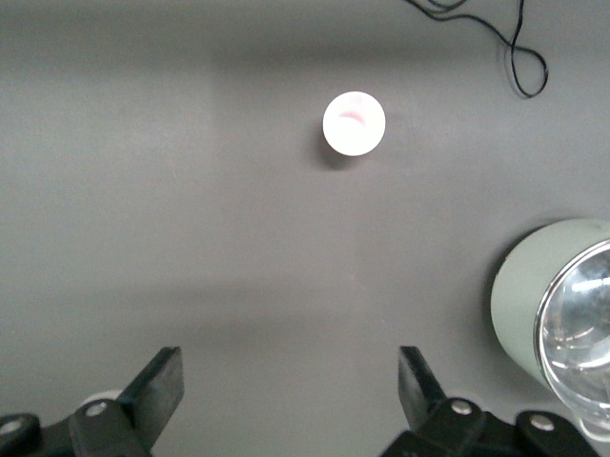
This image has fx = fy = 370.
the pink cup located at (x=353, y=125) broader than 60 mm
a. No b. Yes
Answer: b
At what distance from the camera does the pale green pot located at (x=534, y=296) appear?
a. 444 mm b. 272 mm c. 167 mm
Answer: a
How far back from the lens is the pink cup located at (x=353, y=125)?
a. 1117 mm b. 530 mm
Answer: b
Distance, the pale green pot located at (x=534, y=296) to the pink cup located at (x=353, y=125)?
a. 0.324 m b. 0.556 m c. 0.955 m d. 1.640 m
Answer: a
